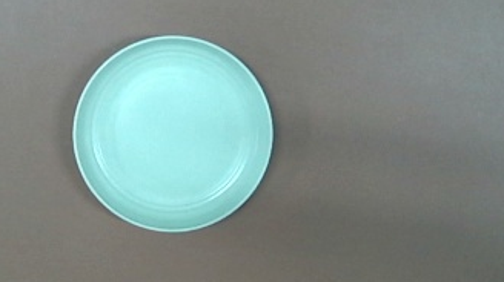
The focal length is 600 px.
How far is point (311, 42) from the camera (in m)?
0.61
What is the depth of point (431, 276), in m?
0.65
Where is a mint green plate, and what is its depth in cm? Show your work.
Location: (172, 115)
Endpoints: (74, 134), (272, 134)
Apparent size = 272 - 74 = 198 px
Real size ≈ 20.0 cm
Distance = focal length · real size / apparent size = 600 · 20.0 / 198 = 60.6 cm
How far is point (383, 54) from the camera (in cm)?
61.8
